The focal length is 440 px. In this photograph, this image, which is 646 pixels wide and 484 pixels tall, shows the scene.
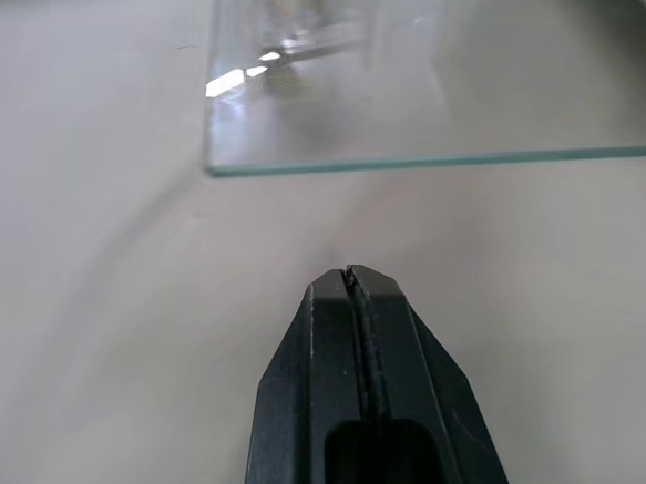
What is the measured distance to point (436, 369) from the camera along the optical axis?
0.066 m

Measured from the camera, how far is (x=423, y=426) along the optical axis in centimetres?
5.7

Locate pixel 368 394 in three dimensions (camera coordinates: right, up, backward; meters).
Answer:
(0.006, -0.022, -0.062)

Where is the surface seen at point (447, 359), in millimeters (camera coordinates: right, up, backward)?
(20, -19, -68)

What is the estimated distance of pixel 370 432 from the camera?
0.194 feet

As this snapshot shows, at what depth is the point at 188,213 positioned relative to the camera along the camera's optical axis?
0.129 metres

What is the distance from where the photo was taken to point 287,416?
59 mm

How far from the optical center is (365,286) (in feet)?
0.263

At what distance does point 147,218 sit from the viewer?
0.424 ft

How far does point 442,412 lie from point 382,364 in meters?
0.010

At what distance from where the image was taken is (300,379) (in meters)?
0.064

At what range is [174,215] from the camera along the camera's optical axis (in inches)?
5.08

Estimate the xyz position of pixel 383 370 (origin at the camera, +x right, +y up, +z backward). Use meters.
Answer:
(0.009, -0.018, -0.062)
